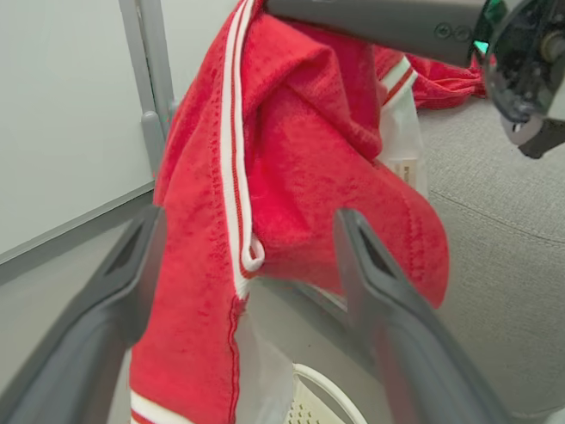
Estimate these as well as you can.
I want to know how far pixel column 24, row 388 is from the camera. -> 6.0 centimeters.
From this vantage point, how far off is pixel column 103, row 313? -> 7.3 centimeters.
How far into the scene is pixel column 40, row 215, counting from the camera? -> 73.8 centimeters.
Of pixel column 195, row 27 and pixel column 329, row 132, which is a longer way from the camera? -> Pixel column 195, row 27.
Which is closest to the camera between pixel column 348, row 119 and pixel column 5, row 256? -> Pixel column 348, row 119.
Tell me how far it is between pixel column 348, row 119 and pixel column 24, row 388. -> 14.1 centimeters.
